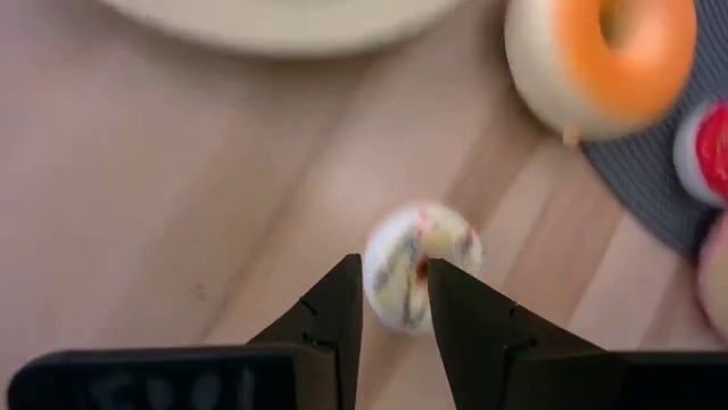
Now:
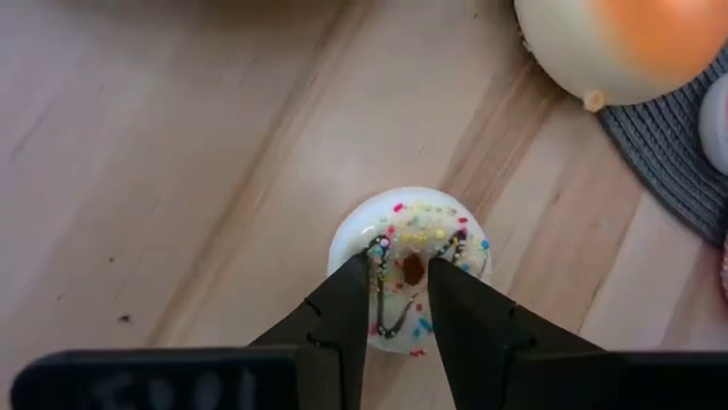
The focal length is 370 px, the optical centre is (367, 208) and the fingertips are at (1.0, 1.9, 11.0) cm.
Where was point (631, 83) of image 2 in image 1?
[601, 125]
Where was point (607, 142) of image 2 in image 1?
[591, 171]
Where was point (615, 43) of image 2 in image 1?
[585, 94]
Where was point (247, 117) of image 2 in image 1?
[293, 146]
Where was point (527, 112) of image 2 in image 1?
[517, 144]
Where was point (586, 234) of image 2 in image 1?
[571, 245]
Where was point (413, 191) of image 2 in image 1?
[422, 206]
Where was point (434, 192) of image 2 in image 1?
[438, 207]
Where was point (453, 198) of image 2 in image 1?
[456, 213]
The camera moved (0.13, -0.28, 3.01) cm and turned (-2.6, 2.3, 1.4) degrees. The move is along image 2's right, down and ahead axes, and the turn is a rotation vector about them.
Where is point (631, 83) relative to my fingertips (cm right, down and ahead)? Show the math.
Same point in image 1: (601, 125)
Lens distortion: small
Corrected for the turn = (601, 125) rotated by (2.6, -2.3, -1.4) degrees = (581, 104)
Shift in x = 581 - 631 = -50 px
Pixels from centre = 581 - 367 = 214 px
Depth = (focal length * move right - pixels from centre * move ahead) / shift = (370 * 0.13 - 214 * 3.01) / (-50) = (48.1 - 644.14) / (-50) = -596.04 / (-50) = 11.9 cm
Right of the camera = (x - centre x) * depth / focal length = (631 - 367) * 11.9 / 370 = 8.5 cm
Down from the camera = (y - centre y) * depth / focal length = (83 - 208) * 11.9 / 370 = -4.0 cm
Offset = (right, down, depth) - fingertips = (8.5, -4.0, 11.9) - (1.0, 1.9, 11.0) = (7.5, -5.9, 0.9) cm
If I closed now, would that point be between the fingertips? no
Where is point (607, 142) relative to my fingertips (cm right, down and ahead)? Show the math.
Same point in image 1: (591, 171)
Lens distortion: small
Corrected for the turn = (591, 171) rotated by (2.6, -2.3, -1.4) degrees = (571, 150)
Shift in x = 571 - 607 = -36 px
Pixels from centre = 571 - 367 = 204 px
Depth = (focal length * move right - pixels from centre * move ahead) / shift = (370 * 0.13 - 204 * 3.01) / (-36) = (48.1 - 614.04) / (-36) = -565.94 / (-36) = 15.7 cm
Right of the camera: about 10.4 cm
Down from the camera: about -2.8 cm
Offset = (right, down, depth) - fingertips = (10.4, -2.8, 15.7) - (1.0, 1.9, 11.0) = (9.4, -4.7, 4.7) cm
If I closed now, would that point be between the fingertips? no
